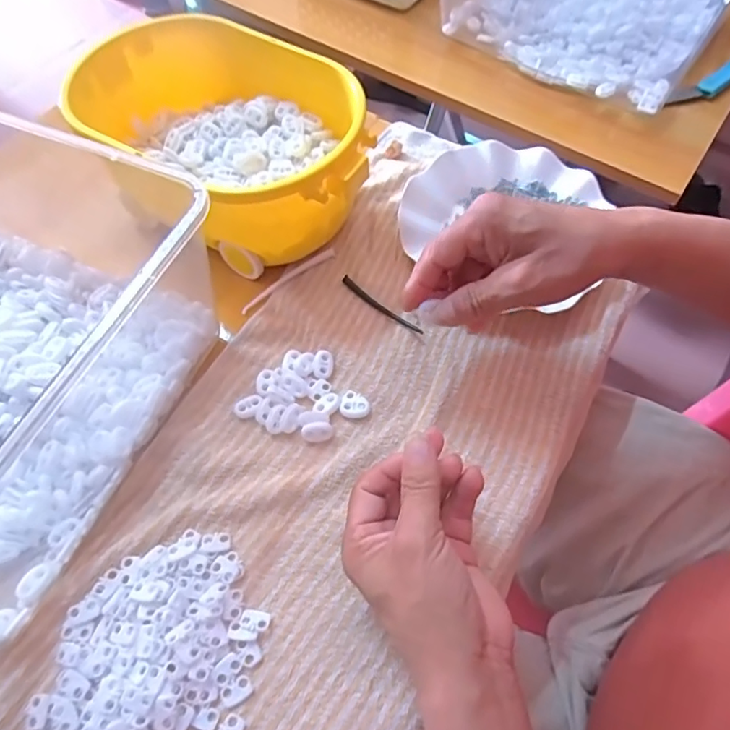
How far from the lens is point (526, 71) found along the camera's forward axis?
23.12 inches

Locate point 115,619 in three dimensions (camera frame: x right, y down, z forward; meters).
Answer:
(-0.153, 0.158, 0.334)

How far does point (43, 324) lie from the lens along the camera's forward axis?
41.9cm

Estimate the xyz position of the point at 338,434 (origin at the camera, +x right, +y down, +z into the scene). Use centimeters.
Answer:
(-1.8, 5.2, 39.6)

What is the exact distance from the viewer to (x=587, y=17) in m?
0.62

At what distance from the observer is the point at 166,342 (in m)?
0.41

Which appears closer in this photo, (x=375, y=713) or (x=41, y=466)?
(x=375, y=713)

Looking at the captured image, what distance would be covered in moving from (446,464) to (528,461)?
0.09m

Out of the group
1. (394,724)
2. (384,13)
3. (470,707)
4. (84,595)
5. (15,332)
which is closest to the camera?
(470,707)

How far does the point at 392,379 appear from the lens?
41.7 centimetres

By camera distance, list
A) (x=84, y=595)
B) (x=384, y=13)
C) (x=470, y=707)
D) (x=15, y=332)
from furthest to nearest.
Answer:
(x=384, y=13) > (x=15, y=332) > (x=84, y=595) > (x=470, y=707)

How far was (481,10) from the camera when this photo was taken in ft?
2.01

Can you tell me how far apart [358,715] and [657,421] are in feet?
1.09

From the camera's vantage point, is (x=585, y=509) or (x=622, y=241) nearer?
(x=622, y=241)

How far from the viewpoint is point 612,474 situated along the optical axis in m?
0.44

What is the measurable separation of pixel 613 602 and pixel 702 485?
117 millimetres

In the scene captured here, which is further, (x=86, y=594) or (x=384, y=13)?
(x=384, y=13)

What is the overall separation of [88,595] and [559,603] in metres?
0.36

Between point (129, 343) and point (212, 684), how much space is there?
240mm

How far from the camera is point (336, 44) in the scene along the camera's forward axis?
0.63 meters

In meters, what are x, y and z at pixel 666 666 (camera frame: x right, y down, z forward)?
(0.179, 0.178, 0.305)

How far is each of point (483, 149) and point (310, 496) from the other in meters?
0.35

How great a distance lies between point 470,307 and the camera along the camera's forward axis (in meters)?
0.34
